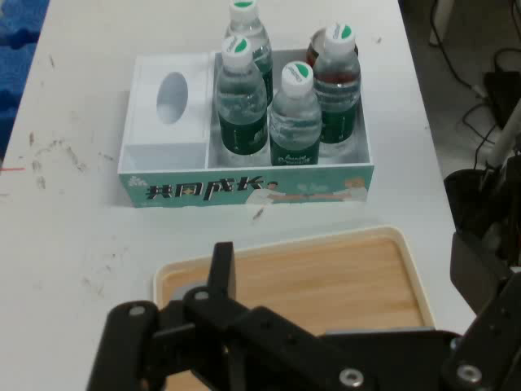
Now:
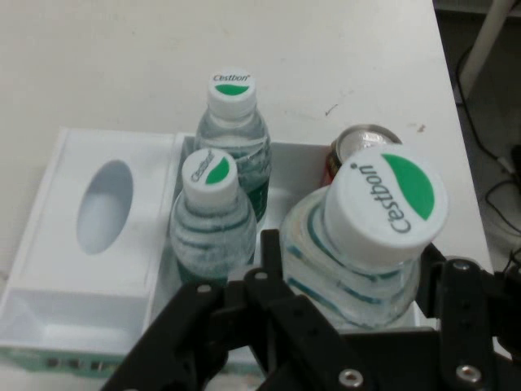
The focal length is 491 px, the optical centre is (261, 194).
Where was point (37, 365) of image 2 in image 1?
[142, 198]
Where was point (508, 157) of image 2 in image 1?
[481, 84]
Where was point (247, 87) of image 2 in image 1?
[251, 2]
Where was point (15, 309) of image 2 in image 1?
[128, 159]
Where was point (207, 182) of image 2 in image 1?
[235, 51]
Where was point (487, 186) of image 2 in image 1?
[464, 110]
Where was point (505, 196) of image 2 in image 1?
[479, 115]
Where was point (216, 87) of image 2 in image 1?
[235, 4]
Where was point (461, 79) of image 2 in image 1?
[435, 23]
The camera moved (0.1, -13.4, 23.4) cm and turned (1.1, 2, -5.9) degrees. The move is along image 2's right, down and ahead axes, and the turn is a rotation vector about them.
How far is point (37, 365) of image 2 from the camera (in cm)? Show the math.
Match in image 1: (142, 198)
Lens distortion: small
With the camera's turn undone = (142, 198) rotated by (-1.1, -2, 5.9) degrees = (123, 194)
Shift in y = 194 - 365 = -171 px
Pixels from centre = 194 - 194 = 0 px
Depth = (focal length * move down - pixels from centre * move ahead) / shift = (491 * (-13.4) - 0 * 23.4) / (-171) = (-6579.4 - 0) / (-171) = -6579.4 / (-171) = 38.5 cm
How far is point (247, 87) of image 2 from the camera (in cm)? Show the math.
Match in image 1: (251, 2)
Lens distortion: small
With the camera's turn undone = (251, 2) rotated by (-1.1, -2, 5.9) degrees = (253, 12)
Shift in y = 12 - 87 = -75 px
Pixels from centre = 12 - 194 = -182 px
Depth = (focal length * move down - pixels from centre * move ahead) / shift = (491 * (-13.4) - (-182) * 23.4) / (-75) = (-6579.4 - (-4258.8)) / (-75) = -2320.6 / (-75) = 30.9 cm
